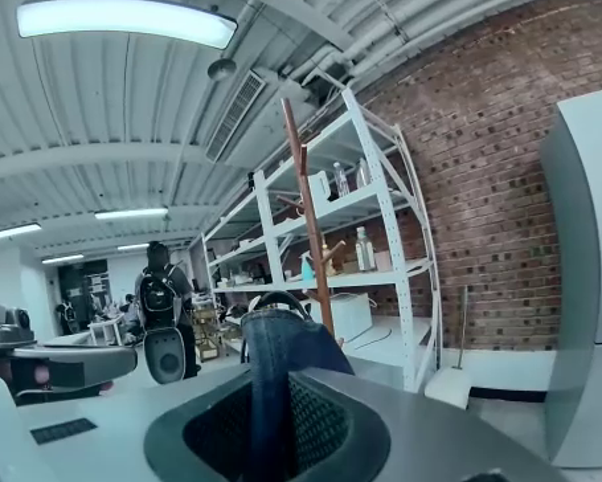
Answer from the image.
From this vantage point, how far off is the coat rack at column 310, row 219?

Approximately 24.0 in.

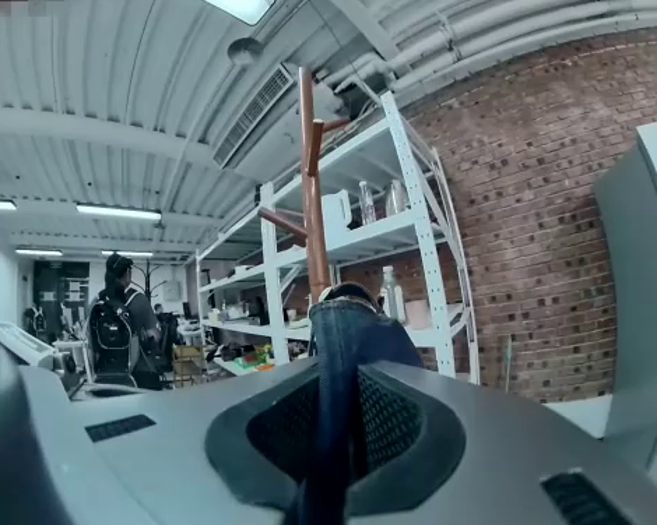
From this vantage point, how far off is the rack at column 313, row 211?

Approximately 13.9 in.

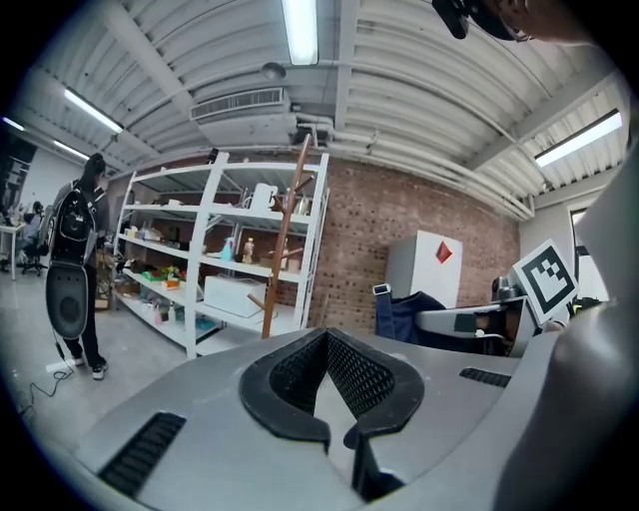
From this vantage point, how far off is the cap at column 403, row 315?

Approximately 7.0 in.

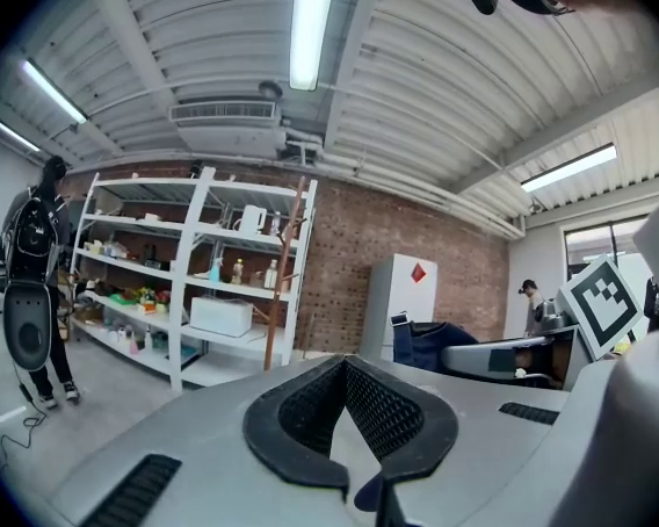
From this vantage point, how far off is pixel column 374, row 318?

Approximately 66.1 in.

